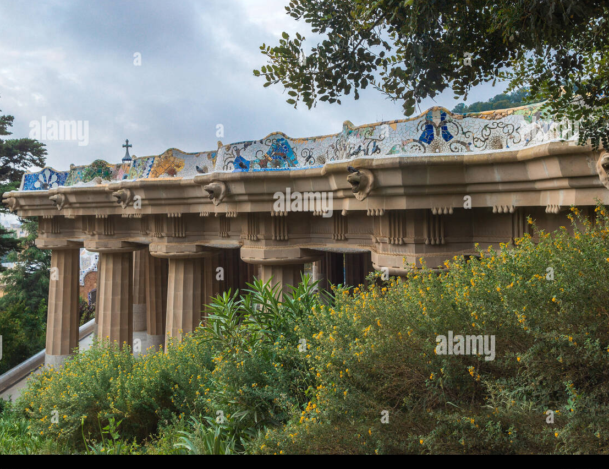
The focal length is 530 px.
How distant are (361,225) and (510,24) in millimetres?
5634

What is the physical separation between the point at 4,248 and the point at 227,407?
27.9 meters

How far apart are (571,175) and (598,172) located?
43 cm

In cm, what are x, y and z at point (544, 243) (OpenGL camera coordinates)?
(240, -8, -534)

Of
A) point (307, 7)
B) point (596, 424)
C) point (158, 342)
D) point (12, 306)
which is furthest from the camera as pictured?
point (12, 306)

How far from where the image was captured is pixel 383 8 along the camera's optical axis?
5310 millimetres

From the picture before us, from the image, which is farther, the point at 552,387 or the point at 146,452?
the point at 146,452

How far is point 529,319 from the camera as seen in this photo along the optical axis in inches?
168

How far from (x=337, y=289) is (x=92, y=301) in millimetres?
33113

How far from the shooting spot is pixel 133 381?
7791 millimetres

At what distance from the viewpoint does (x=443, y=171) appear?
7.73 m

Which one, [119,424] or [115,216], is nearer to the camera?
[119,424]

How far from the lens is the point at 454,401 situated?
454cm

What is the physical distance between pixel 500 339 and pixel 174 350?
562 centimetres

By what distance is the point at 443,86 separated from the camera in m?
6.33

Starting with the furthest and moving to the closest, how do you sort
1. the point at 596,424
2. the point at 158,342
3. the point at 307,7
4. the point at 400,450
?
the point at 158,342, the point at 307,7, the point at 400,450, the point at 596,424

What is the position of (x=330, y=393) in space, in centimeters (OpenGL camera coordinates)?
(24, -147, -495)

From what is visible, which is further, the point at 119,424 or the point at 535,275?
the point at 119,424

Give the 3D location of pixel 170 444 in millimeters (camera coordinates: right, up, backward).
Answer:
(-1624, -2549, -6508)

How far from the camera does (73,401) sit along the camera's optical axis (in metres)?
7.95

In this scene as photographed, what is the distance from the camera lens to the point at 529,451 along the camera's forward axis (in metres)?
3.85

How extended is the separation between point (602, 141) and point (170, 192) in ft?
31.7

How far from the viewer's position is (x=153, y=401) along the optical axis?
7.58 metres
